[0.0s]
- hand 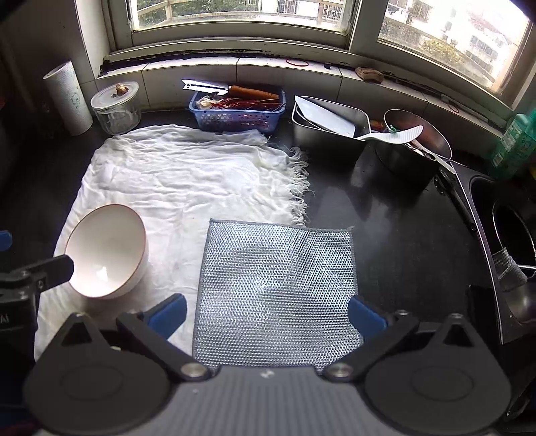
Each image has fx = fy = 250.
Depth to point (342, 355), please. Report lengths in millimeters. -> 250
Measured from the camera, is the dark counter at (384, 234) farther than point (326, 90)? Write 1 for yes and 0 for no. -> 0
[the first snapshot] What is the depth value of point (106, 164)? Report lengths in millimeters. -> 368
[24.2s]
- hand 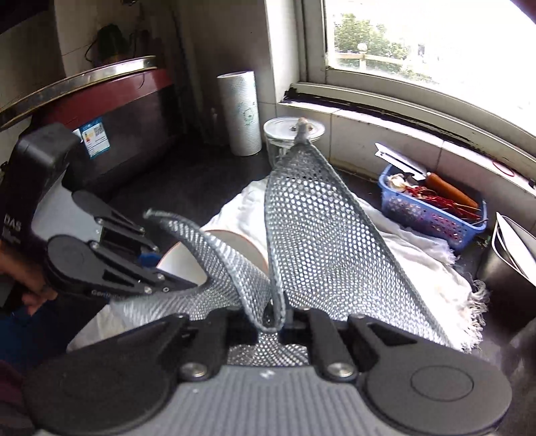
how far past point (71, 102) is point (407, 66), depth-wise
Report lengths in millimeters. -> 55
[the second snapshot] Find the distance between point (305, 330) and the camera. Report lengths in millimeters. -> 84
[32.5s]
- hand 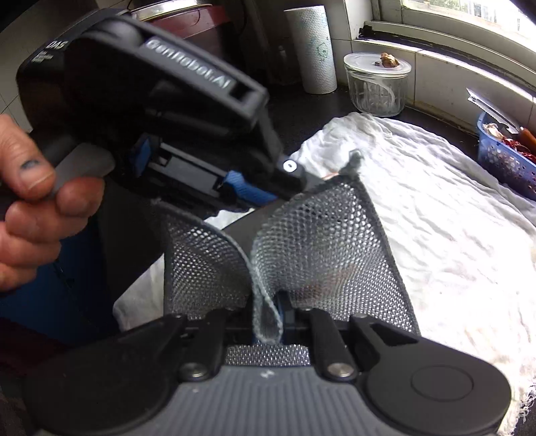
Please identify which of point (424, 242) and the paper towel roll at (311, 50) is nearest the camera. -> point (424, 242)
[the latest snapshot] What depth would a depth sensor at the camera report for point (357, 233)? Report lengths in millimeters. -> 107
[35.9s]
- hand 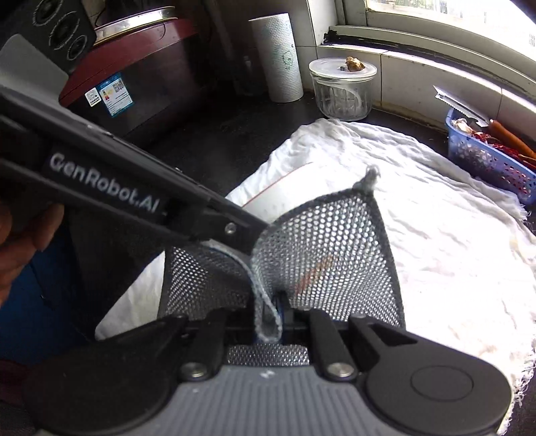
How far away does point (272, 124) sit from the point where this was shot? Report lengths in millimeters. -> 382
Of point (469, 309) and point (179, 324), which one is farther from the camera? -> point (469, 309)
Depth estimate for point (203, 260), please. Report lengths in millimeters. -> 113
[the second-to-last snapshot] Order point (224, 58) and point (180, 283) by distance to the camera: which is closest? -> point (180, 283)
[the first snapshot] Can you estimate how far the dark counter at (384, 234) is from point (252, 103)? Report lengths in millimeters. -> 318
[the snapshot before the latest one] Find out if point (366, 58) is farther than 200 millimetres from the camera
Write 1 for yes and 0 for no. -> 1
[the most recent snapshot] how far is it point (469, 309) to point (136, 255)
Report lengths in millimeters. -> 344
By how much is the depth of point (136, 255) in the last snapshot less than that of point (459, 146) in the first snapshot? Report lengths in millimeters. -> 197
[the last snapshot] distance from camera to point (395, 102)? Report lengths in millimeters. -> 334
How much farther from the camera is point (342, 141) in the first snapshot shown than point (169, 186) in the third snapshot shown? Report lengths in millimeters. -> 229
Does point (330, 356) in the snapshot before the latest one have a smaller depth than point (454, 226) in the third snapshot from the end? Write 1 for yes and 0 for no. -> 1
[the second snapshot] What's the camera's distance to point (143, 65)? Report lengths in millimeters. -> 360
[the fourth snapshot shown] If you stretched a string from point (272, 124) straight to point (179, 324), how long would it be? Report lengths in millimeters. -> 373
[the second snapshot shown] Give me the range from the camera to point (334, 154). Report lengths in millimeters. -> 442
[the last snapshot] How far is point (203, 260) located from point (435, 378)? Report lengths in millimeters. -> 102
